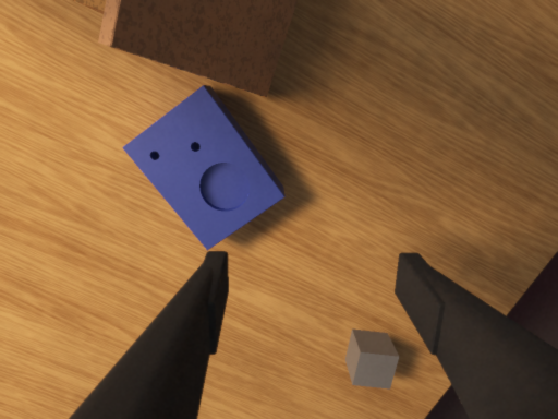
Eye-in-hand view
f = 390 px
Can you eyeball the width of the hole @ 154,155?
0.006 metres

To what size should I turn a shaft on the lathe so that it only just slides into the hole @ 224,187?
0.034 metres

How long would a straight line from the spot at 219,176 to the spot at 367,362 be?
0.187 metres

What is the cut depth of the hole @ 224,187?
0.006 metres

